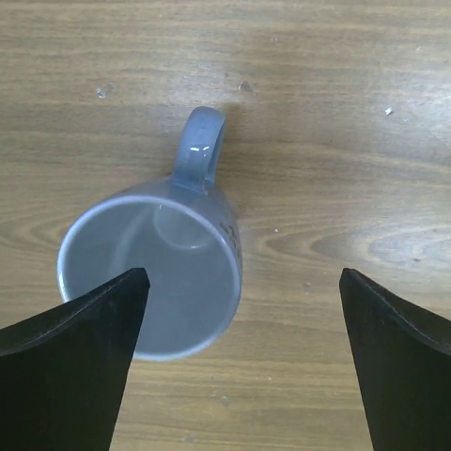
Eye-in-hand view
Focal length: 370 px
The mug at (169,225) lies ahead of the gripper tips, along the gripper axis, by 0.059 m.
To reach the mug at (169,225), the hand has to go left.
